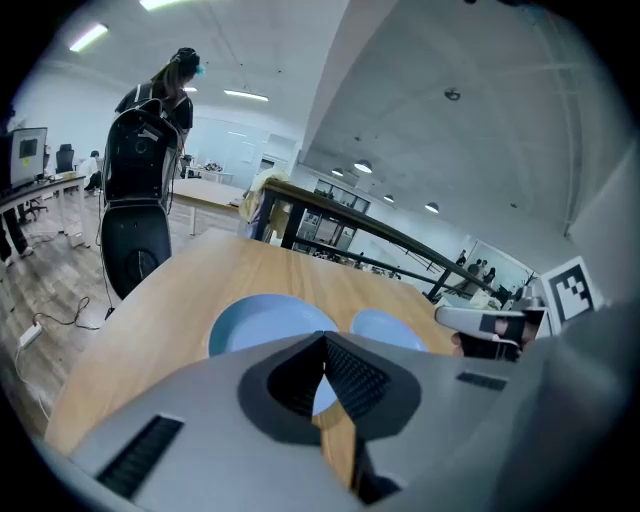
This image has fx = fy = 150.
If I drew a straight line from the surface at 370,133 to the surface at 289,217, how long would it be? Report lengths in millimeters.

4446 mm

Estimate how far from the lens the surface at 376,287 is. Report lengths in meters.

0.654 m

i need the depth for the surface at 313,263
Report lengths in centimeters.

62.7 cm

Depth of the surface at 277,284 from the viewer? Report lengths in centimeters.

41.9 cm

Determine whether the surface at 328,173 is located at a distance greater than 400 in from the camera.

No

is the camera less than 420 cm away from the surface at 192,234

Yes

